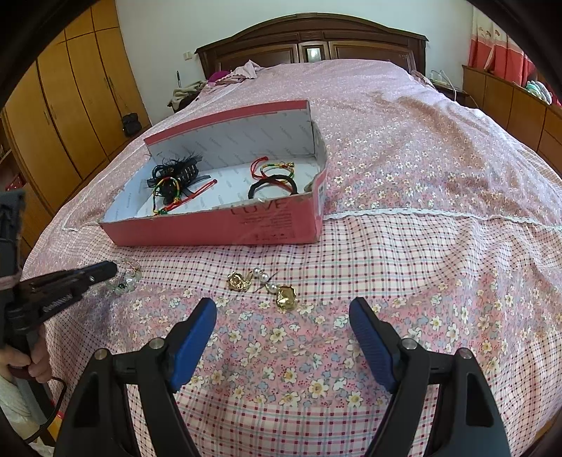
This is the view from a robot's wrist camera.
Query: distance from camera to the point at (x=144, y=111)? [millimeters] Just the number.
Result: 1744
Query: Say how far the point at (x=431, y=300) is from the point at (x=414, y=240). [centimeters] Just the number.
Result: 6.5
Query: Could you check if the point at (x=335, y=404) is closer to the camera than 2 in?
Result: no
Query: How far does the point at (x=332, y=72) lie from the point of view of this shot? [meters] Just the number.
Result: 0.986
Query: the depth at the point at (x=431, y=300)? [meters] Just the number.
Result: 0.115
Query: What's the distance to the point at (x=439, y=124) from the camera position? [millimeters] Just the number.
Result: 291
